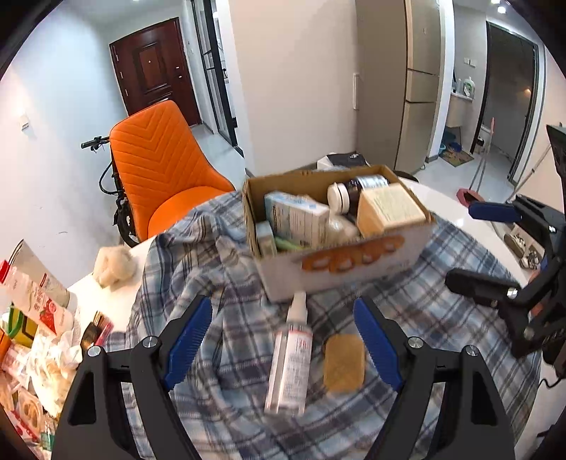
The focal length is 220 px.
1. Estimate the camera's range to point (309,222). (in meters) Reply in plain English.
Point (309,222) sits about 0.251 m away.
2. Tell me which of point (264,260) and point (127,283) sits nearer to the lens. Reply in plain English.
It's point (264,260).
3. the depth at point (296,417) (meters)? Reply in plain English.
0.160 m, roughly.
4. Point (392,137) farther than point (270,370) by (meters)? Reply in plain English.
Roughly 1.203 m farther from the camera.
